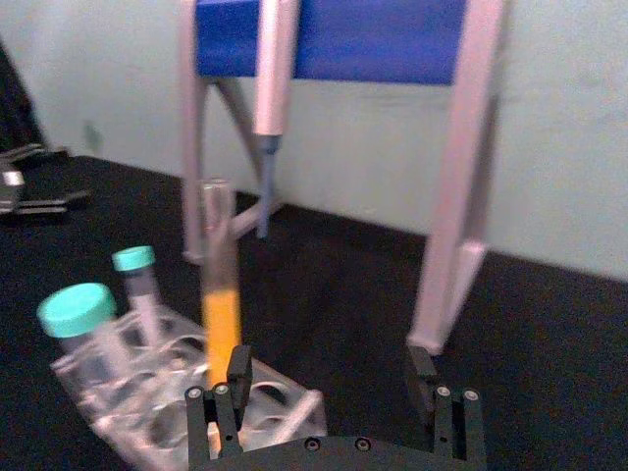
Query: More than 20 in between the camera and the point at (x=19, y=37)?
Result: yes
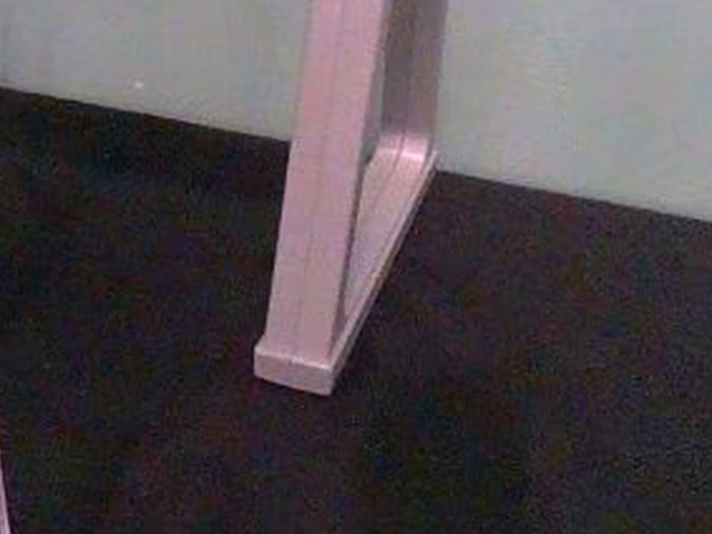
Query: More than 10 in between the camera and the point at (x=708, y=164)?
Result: yes
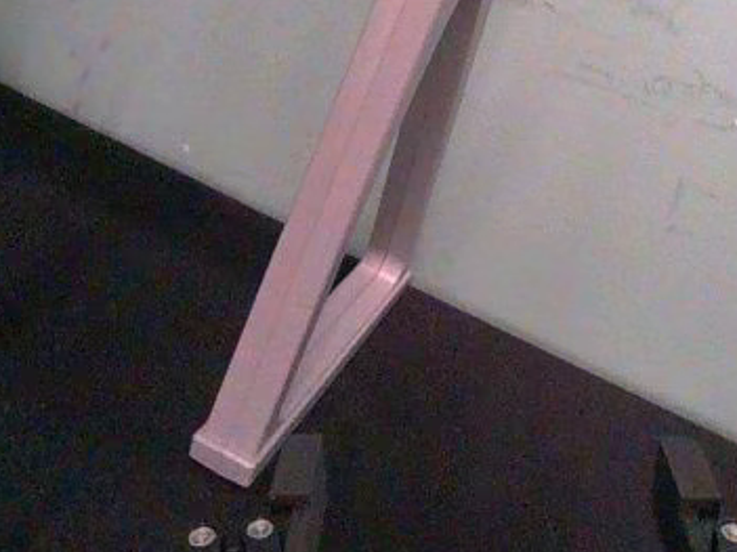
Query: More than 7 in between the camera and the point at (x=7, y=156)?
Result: yes
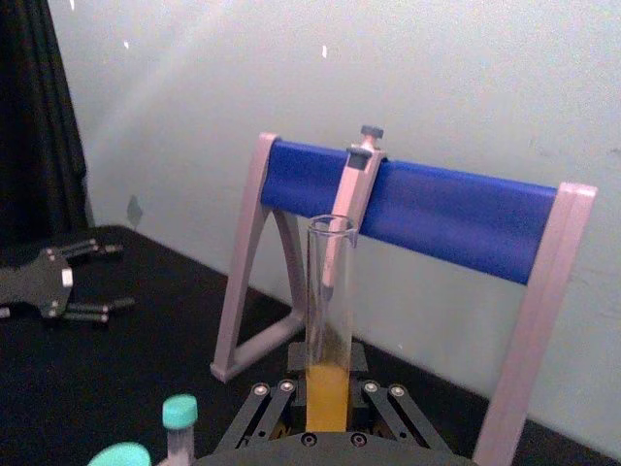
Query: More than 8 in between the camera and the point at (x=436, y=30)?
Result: yes
